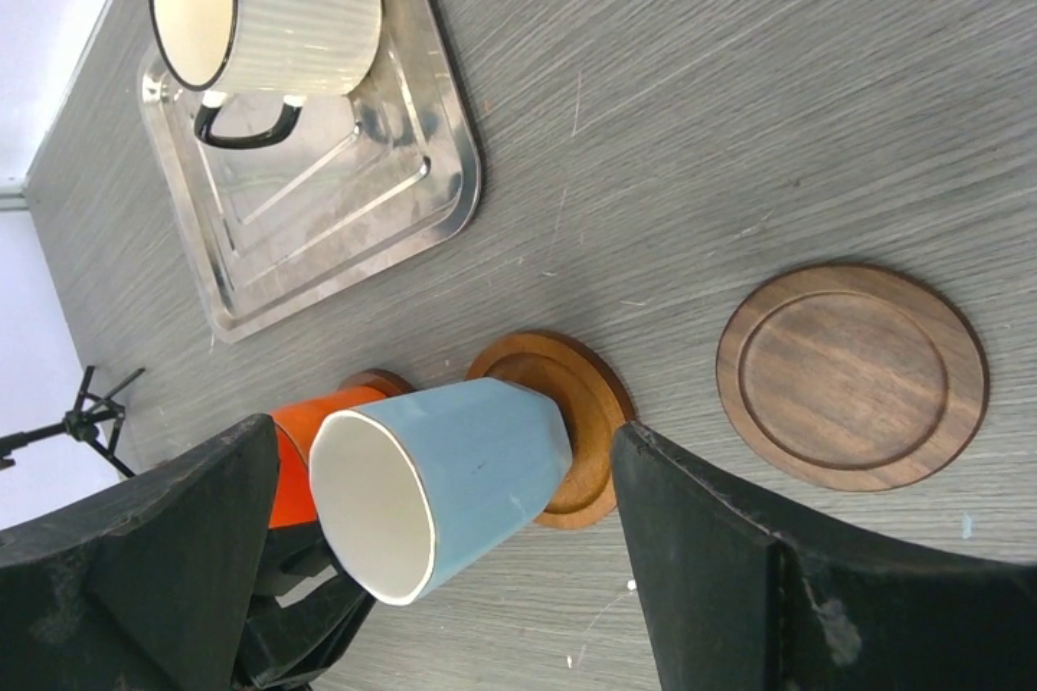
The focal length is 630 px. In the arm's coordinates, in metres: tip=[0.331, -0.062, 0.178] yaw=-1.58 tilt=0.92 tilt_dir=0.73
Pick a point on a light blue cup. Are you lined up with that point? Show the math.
Light blue cup: pixel (440, 461)
Going straight down, the gripper lands at: (703, 324)
Gap right in the picture: about -0.060 m
Gap up in the picture: about -0.047 m
Picture right, in the arm's axes = (cos(yaw), sin(yaw)) = (cos(-1.58), sin(-1.58)) = (-0.009, -1.000)
Picture up, in the arm's axes = (-sin(yaw), cos(yaw)) = (1.000, -0.009)
Move = gap right * picture right + gap up * picture up = -0.060 * (-0.009, -1.000) + (-0.047) * (1.000, -0.009) = (-0.046, 0.060) m
New position = tip + move = (0.331, -0.062) + (-0.046, 0.060) = (0.285, -0.002) m
Distance to move = sqrt((-0.046)^2 + 0.060^2) = 0.076 m
Lined up (within 0.02 m)? 0.076 >= 0.02, so no
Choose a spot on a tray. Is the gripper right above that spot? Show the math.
Tray: pixel (308, 212)
Going straight down, the gripper lands at: (703, 324)
Gap right in the picture: about -0.283 m
Gap up in the picture: about 0.044 m
Picture right, in the arm's axes = (cos(yaw), sin(yaw)) = (cos(-1.58), sin(-1.58)) = (-0.009, -1.000)
Picture up, in the arm's axes = (-sin(yaw), cos(yaw)) = (1.000, -0.009)
Move = gap right * picture right + gap up * picture up = -0.283 * (-0.009, -1.000) + 0.044 * (1.000, -0.009) = (0.047, 0.283) m
New position = tip + move = (0.331, -0.062) + (0.047, 0.283) = (0.378, 0.221) m
Distance to move = sqrt(0.047^2 + 0.283^2) = 0.287 m
Lined up (within 0.02 m)? 0.287 >= 0.02, so no
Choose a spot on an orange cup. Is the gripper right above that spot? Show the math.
Orange cup: pixel (295, 446)
Going straight down, the gripper lands at: (703, 324)
Gap right in the picture: about -0.189 m
Gap up in the picture: about -0.082 m
Picture right, in the arm's axes = (cos(yaw), sin(yaw)) = (cos(-1.58), sin(-1.58)) = (-0.009, -1.000)
Picture up, in the arm's axes = (-sin(yaw), cos(yaw)) = (1.000, -0.009)
Move = gap right * picture right + gap up * picture up = -0.189 * (-0.009, -1.000) + (-0.082) * (1.000, -0.009) = (-0.080, 0.190) m
New position = tip + move = (0.331, -0.062) + (-0.080, 0.190) = (0.251, 0.128) m
Distance to move = sqrt((-0.080)^2 + 0.190^2) = 0.206 m
Lined up (within 0.02 m)? 0.206 >= 0.02, so no
